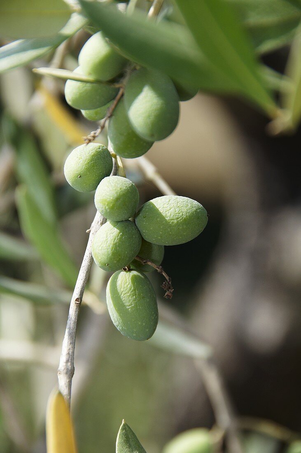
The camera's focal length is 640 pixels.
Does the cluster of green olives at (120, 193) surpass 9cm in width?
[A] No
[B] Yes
[A]
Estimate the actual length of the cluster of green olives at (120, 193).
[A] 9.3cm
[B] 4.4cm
[A]
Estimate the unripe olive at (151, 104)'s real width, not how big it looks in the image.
1.5cm.
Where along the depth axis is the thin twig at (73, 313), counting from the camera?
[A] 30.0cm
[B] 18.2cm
[B]
